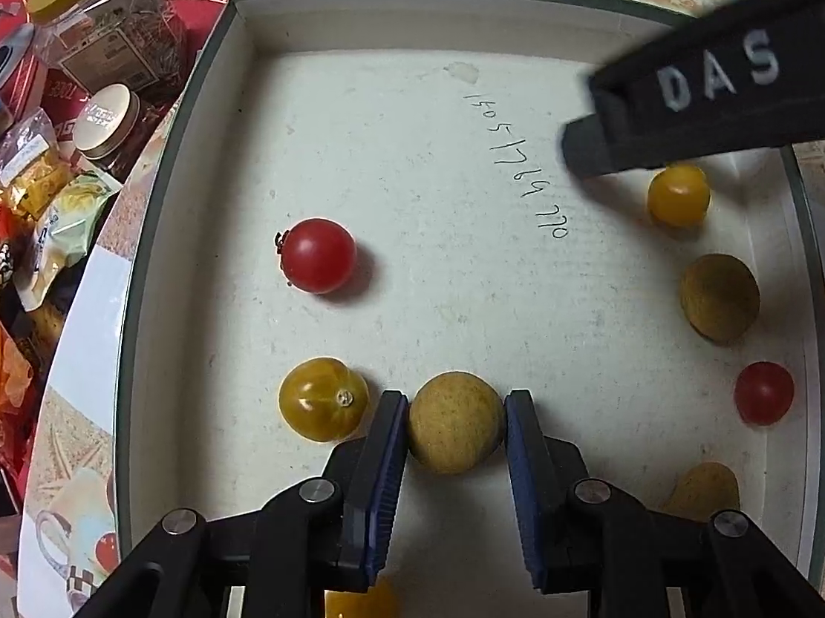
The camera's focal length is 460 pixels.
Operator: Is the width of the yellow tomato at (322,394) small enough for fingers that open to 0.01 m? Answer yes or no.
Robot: No
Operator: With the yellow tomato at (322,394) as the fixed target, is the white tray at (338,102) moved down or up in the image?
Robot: Down
